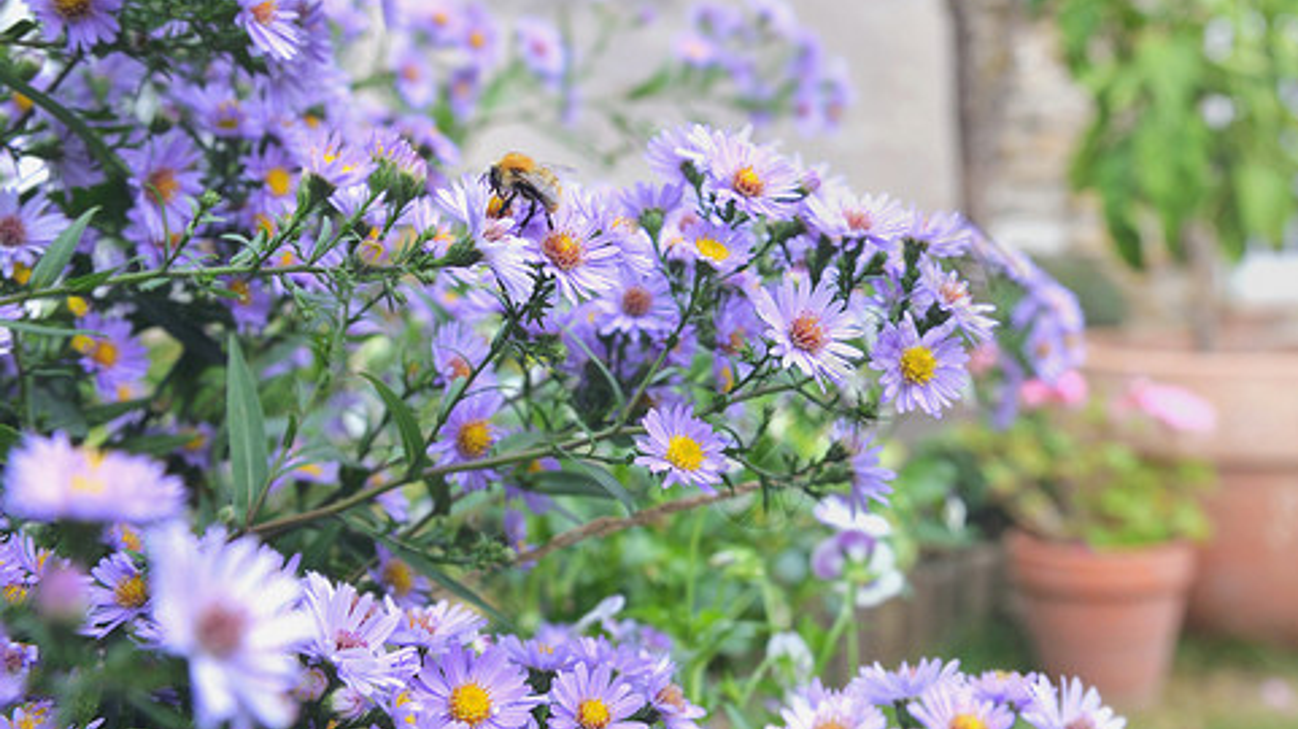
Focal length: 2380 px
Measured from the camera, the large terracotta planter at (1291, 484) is 10 feet away.
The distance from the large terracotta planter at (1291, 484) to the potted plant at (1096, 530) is 1 foot.
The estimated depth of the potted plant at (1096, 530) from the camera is 10 feet.
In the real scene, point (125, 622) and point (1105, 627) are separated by 5 feet, point to point.
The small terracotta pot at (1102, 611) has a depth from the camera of 9 feet.
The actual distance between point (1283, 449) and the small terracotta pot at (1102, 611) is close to 1 foot.
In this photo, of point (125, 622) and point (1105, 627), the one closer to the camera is point (125, 622).
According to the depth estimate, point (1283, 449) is 10 feet from the camera.
